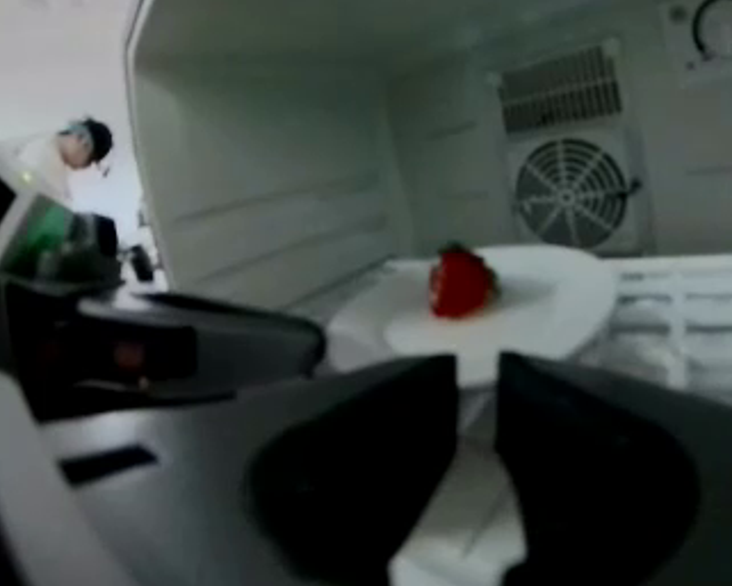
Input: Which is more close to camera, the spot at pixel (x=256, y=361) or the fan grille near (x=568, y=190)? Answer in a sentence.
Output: The nearer one is the spot at pixel (x=256, y=361).
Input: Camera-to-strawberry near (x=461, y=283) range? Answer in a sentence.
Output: The strawberry near (x=461, y=283) sits about 182 millimeters away.
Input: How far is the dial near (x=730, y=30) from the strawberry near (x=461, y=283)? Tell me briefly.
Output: ~227 millimeters
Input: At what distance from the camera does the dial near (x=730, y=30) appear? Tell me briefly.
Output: Close to 84 millimeters.
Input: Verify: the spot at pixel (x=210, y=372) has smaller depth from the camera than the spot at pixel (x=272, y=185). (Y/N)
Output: Y.
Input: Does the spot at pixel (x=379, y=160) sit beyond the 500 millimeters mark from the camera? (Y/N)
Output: N.
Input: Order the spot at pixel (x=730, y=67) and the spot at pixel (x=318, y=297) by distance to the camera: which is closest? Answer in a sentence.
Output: The spot at pixel (x=730, y=67) is closer to the camera.
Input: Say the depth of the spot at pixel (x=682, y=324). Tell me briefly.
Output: Somewhere near 111 millimeters.
